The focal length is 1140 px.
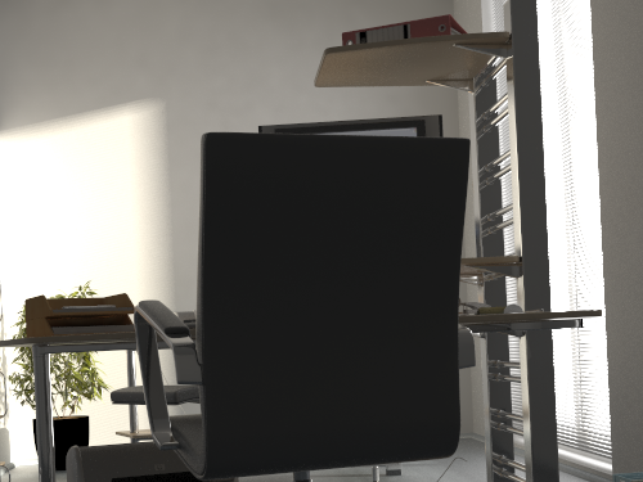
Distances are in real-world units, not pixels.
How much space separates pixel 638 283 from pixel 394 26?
1.84m

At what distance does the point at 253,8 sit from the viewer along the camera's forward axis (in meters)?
7.73

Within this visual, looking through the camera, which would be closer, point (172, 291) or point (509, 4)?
point (509, 4)

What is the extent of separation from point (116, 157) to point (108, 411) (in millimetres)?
1652

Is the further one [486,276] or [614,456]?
[614,456]

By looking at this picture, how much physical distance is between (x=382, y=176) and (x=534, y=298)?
106 cm

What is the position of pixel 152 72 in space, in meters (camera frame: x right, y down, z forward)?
(-1.10, -1.09, 7.63)

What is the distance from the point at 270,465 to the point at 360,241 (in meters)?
0.43

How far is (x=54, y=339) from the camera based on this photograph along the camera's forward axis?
2.66 metres

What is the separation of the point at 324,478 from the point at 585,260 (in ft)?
5.64

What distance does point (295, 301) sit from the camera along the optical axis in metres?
2.02

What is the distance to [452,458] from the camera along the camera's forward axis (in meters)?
6.33

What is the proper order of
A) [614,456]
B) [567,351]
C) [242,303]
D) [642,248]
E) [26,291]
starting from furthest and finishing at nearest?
[26,291] → [567,351] → [614,456] → [642,248] → [242,303]

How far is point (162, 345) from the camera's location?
2871 mm

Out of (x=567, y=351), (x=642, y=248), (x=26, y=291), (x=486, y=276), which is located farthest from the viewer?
(x=26, y=291)

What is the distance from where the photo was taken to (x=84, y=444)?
6847 mm

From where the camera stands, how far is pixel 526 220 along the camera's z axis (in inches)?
117

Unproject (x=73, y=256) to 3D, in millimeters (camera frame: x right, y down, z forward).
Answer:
(-1592, 106, 7480)

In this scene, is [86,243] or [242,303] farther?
[86,243]

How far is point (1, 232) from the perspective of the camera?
7.38 meters

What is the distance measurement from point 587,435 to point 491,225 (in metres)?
2.28

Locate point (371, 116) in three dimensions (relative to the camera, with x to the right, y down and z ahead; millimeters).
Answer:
(335, -829, 7729)

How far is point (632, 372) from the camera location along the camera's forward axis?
4.56 m
